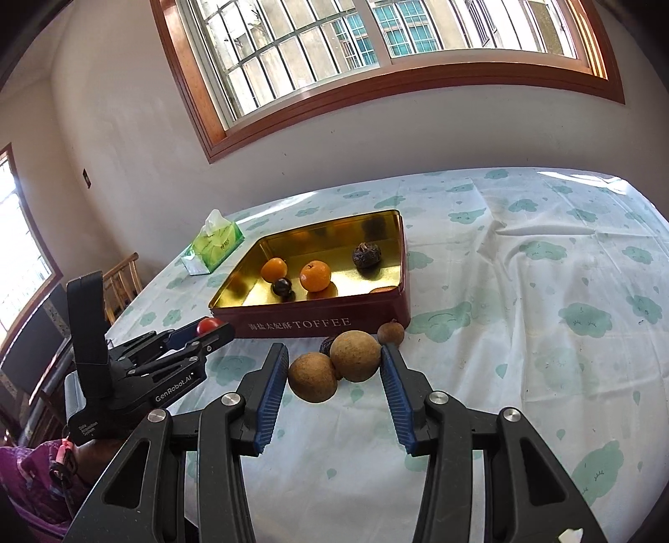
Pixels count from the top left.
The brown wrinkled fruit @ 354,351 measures 0.024 meters across.
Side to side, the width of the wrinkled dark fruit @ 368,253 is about 0.036 meters.
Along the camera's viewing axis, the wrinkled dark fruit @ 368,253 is 0.324 meters out.
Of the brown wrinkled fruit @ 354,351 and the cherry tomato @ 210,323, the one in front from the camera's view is the brown wrinkled fruit.
